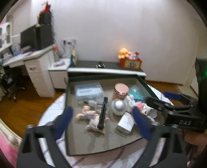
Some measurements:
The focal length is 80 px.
Operator: Determine whether the silver dome at (118, 106) is narrower than 1 in.
Robot: No.
Operator: What's farther from the viewpoint: the white box at (125, 123) or the dark-rimmed tray at (101, 76)?
Robot: The dark-rimmed tray.
Operator: i need the depth for the pink-lidded jar at (120, 91)
Robot: Approximately 9.0 in.
